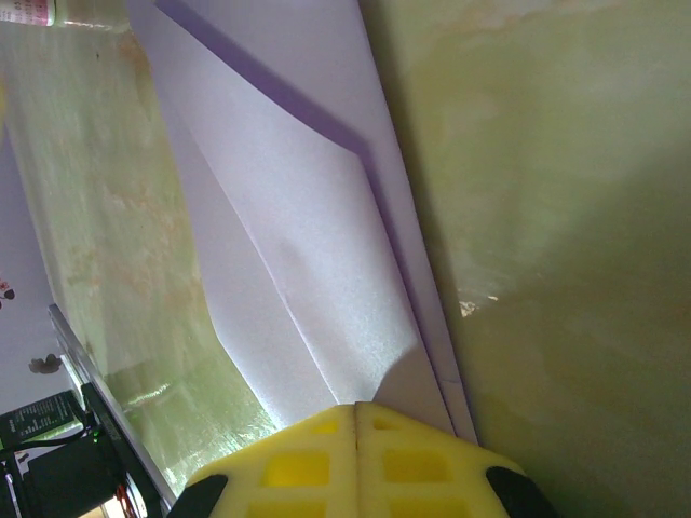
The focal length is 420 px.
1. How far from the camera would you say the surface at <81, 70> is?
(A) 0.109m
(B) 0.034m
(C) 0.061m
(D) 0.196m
D
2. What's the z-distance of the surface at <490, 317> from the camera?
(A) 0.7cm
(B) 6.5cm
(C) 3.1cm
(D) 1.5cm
B
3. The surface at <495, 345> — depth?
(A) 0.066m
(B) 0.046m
A
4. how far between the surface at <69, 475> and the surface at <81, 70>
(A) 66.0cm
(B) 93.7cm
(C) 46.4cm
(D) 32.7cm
D
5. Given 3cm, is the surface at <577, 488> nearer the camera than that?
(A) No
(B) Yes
A
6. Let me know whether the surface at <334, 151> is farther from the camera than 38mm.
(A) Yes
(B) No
A
